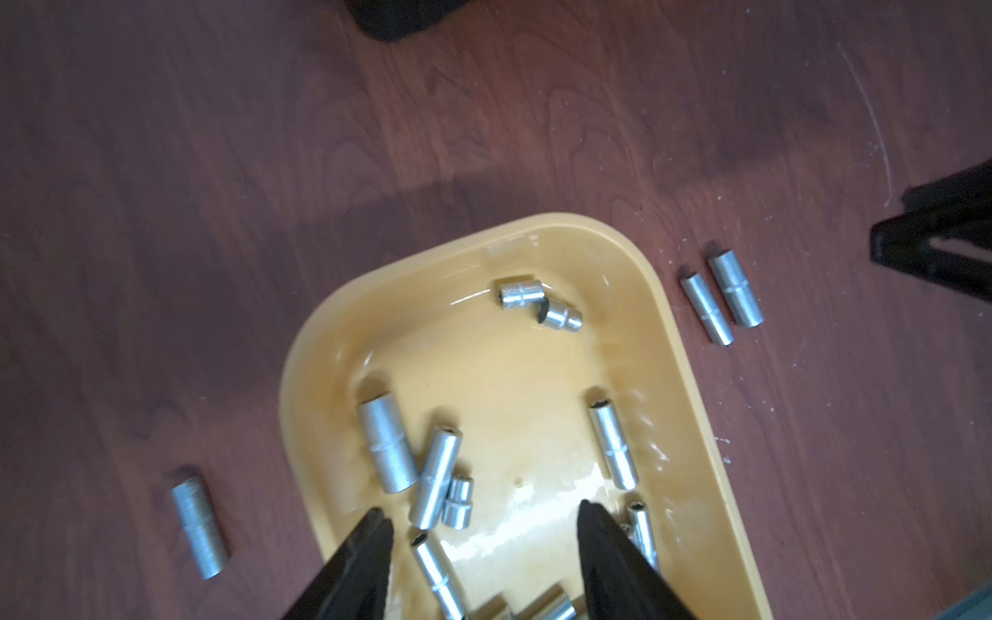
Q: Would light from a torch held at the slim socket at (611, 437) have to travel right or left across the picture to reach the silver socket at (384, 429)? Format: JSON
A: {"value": "left"}
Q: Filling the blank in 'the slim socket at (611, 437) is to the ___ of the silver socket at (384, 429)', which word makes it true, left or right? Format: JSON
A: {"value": "right"}
